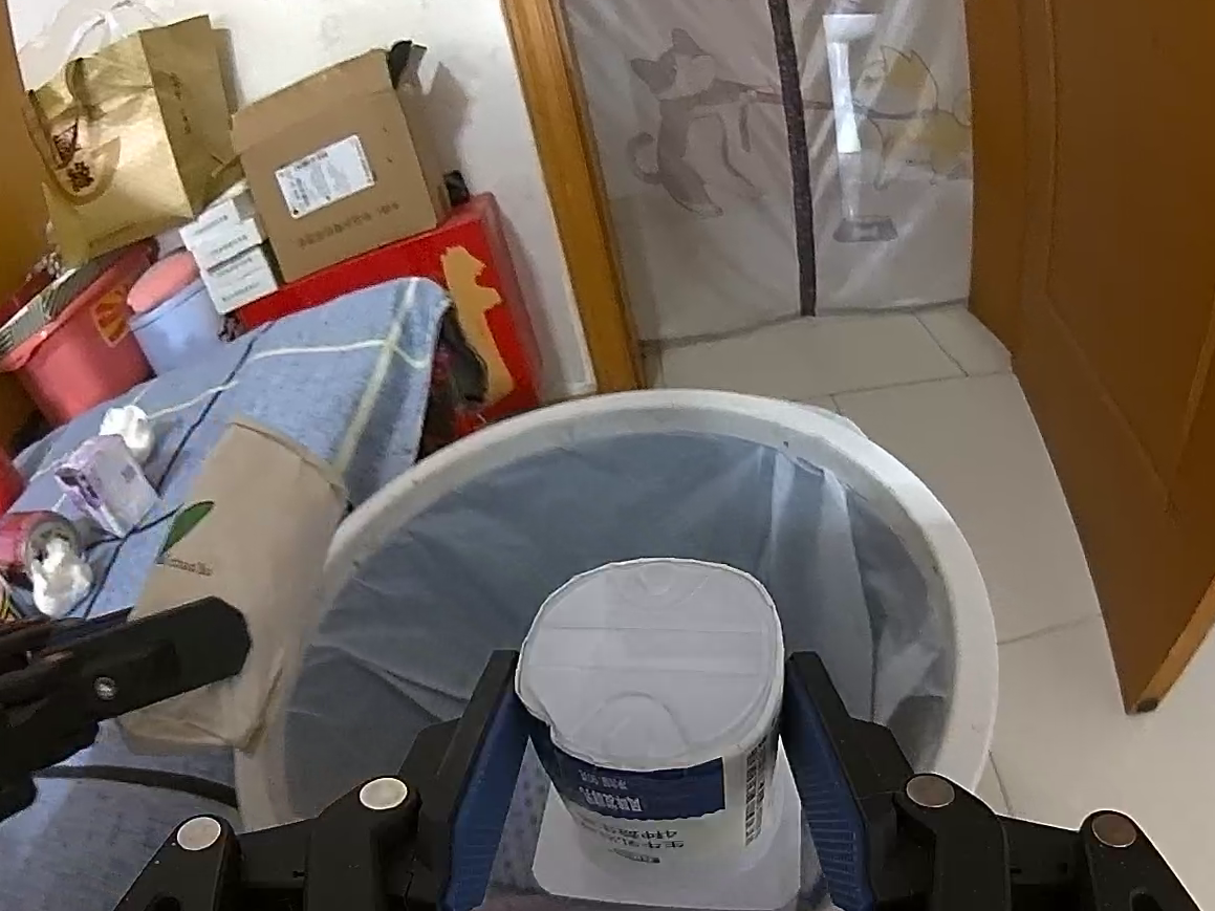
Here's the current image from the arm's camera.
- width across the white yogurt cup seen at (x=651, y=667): 1.6 inches
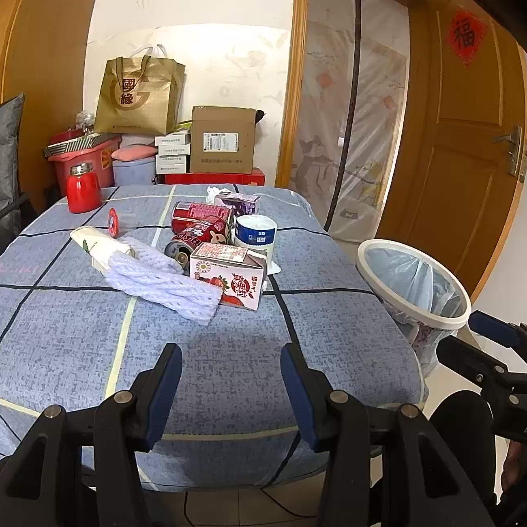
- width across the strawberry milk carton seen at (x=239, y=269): 2.8 inches
